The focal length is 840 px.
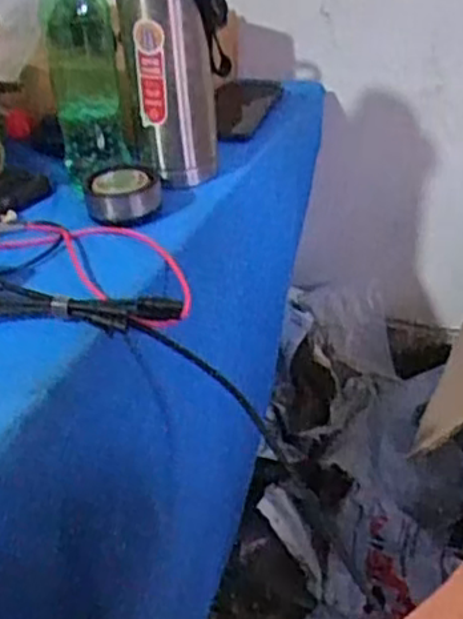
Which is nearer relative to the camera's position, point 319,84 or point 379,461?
point 319,84

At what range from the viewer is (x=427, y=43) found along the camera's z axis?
0.987m

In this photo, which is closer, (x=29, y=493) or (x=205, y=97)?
(x=29, y=493)

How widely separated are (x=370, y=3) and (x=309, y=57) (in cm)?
9.6

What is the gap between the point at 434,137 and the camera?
0.991 m

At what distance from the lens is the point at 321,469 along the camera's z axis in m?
1.098

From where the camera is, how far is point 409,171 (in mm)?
1023

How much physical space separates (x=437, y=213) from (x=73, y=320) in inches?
23.71

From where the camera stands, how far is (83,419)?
0.592m

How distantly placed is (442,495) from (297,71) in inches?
22.54

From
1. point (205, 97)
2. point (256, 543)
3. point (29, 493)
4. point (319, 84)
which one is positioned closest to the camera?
point (29, 493)

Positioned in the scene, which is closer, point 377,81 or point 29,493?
point 29,493

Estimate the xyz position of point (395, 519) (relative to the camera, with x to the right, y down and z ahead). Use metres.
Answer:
(0.212, 0.271, 1.068)

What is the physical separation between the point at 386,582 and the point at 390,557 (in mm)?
34

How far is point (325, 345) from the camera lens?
1.069 meters

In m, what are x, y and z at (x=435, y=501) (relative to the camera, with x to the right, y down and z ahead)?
(0.265, 0.249, 1.078)

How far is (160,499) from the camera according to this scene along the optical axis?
2.282ft

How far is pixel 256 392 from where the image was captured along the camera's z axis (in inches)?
41.11

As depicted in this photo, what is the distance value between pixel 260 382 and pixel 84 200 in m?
0.396

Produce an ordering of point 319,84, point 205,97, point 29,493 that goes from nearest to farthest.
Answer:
point 29,493
point 205,97
point 319,84

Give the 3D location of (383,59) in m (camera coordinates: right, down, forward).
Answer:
(0.185, -0.303, 1.027)

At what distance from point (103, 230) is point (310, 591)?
24.85 inches

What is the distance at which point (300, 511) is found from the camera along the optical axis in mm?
1097
